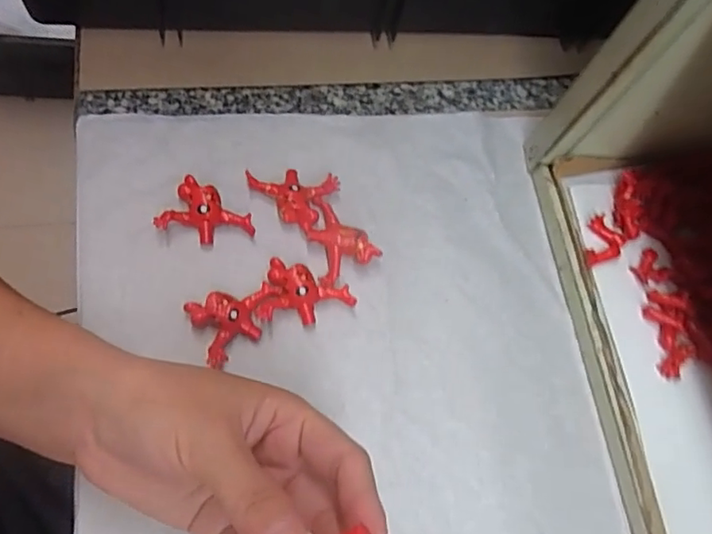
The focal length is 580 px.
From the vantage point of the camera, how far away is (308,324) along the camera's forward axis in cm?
29.5

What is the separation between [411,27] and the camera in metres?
0.362

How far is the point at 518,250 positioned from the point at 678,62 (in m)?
0.117

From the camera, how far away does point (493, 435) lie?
0.291 m

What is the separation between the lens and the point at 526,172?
352mm

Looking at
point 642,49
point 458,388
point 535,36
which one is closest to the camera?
point 642,49

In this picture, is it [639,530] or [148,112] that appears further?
[148,112]

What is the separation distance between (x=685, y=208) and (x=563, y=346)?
100 millimetres

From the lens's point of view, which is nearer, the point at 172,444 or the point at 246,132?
the point at 172,444

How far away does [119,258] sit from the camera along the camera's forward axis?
290 millimetres

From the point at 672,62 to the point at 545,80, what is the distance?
11.4 cm

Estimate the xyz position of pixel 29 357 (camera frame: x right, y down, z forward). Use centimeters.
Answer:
(-13.2, 3.6, 22.8)

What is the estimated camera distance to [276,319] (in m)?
0.294

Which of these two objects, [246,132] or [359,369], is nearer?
[359,369]

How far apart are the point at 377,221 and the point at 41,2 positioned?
218 millimetres

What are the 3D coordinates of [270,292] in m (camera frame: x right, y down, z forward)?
(-0.043, 0.013, 0.290)

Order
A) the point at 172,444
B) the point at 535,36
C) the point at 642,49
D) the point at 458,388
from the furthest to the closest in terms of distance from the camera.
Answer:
the point at 535,36, the point at 458,388, the point at 642,49, the point at 172,444

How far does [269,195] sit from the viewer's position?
312 millimetres

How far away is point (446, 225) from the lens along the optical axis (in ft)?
1.080

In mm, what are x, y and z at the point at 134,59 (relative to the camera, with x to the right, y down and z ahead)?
(-128, -120, 329)

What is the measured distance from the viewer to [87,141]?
1.000 feet

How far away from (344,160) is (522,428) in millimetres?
170

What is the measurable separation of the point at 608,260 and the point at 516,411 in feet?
0.306
